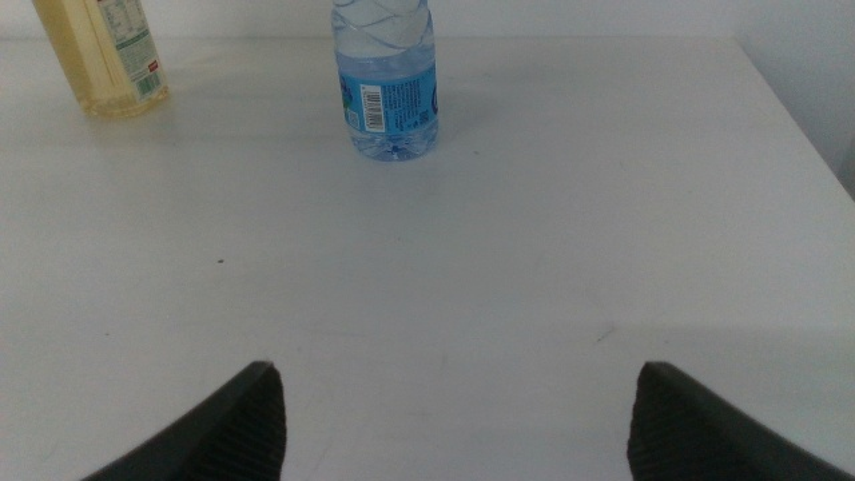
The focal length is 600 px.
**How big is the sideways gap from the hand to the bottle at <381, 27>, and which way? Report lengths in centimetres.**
3.6 centimetres left, roughly.

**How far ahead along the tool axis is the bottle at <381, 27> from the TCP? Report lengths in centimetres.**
I'd say 28.7 centimetres.

